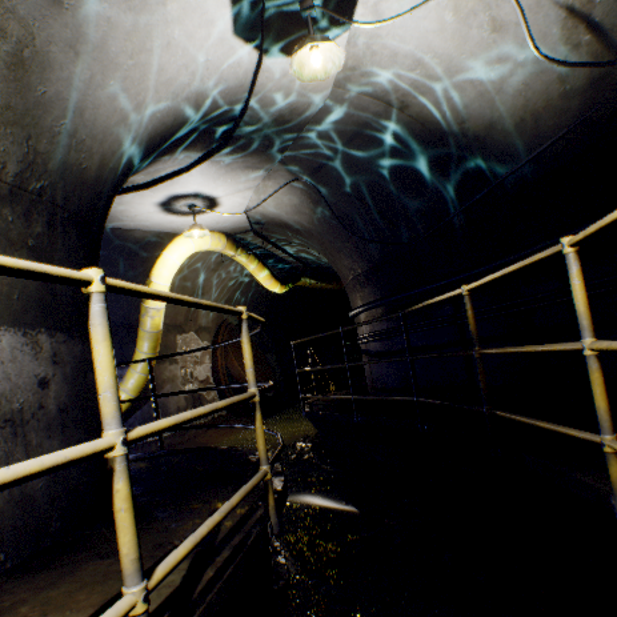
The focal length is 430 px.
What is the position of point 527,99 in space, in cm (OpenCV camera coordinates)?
(195, -185, 394)

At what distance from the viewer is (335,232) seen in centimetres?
757

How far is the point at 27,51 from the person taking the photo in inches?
104

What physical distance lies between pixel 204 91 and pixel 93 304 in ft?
12.3

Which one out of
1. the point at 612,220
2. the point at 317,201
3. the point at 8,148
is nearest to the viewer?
the point at 612,220

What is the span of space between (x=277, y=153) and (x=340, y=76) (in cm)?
153

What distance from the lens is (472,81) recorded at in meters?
4.22

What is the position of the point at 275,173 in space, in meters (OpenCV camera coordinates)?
(-0.53, -2.08, 6.81)

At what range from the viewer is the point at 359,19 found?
159 inches

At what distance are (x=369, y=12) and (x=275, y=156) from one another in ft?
7.99

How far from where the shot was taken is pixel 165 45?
11.4ft

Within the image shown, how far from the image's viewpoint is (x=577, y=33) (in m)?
3.24

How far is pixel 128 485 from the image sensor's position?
126 centimetres

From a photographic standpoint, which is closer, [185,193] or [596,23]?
[596,23]

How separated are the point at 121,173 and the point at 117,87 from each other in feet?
2.83

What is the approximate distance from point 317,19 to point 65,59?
2.11m

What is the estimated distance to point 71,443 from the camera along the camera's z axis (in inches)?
114

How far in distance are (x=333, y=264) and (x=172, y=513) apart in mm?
6522

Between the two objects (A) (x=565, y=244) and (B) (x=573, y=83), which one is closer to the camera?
(A) (x=565, y=244)

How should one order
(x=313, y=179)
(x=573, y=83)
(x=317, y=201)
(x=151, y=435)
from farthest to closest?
(x=317, y=201) > (x=313, y=179) > (x=573, y=83) > (x=151, y=435)

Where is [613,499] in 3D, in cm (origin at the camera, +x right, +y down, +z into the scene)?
(144, 90, 196)

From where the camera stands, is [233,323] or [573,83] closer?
[573,83]

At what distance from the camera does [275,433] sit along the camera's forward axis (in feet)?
12.4
